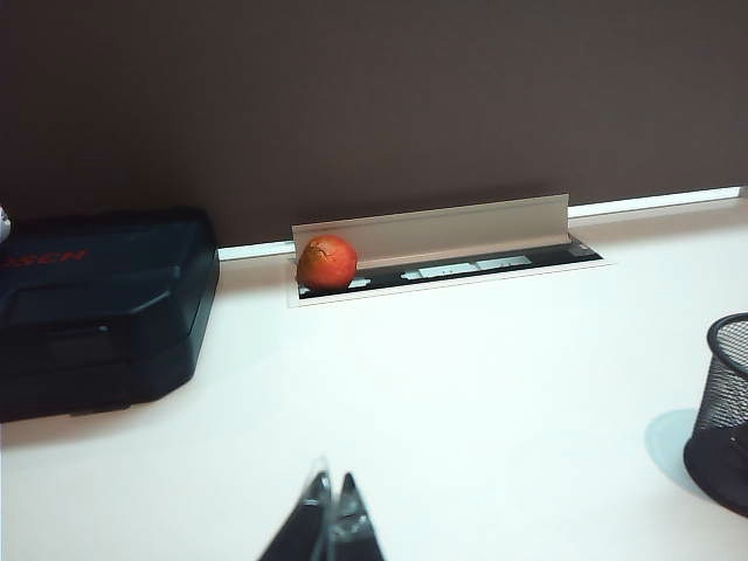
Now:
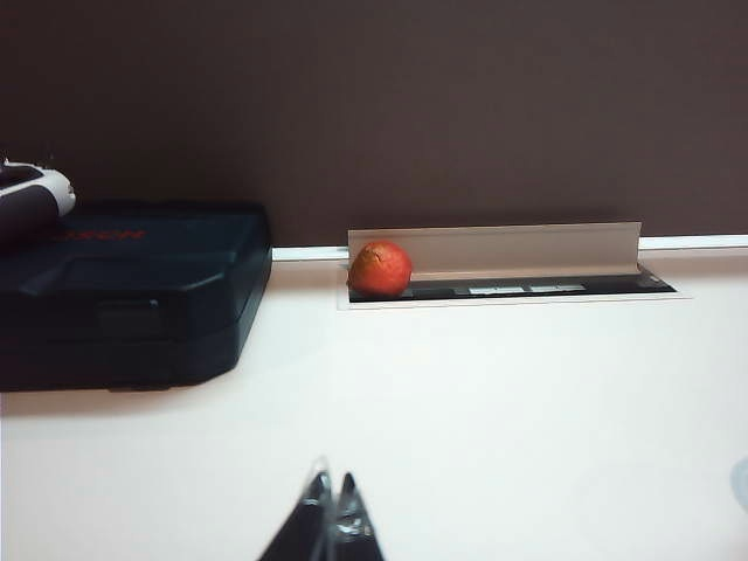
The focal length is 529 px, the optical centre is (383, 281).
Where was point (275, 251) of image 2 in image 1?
[221, 252]
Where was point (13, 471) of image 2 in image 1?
out of view
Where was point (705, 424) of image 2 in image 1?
[624, 387]
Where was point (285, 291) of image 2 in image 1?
[235, 292]
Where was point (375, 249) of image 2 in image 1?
[320, 244]
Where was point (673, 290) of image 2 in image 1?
[600, 257]
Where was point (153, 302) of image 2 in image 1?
[102, 328]
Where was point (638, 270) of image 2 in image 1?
[569, 239]
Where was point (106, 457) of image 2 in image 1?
[76, 482]
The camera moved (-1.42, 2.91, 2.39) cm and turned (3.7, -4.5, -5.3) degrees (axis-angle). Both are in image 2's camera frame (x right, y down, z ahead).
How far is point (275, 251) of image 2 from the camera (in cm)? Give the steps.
Match in image 1: (221, 252)
Lens distortion: small
Corrected for the turn = (221, 252) rotated by (-3.7, 4.5, 5.3) degrees = (267, 274)
Shift in y = 274 - 251 = 23 px
Pixels from centre = 274 - 281 = -7 px
Depth = (focal length × move down - pixels from centre × move ahead) / shift = (529 × 2.91 - (-7) × 2.39) / 23 = (1539.39 - (-16.73)) / 23 = 1556.12 / 23 = 67.7 cm
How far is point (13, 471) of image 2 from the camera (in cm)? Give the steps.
Match in image 1: out of view, so can't triangulate
Depth ≈ 34.8 cm
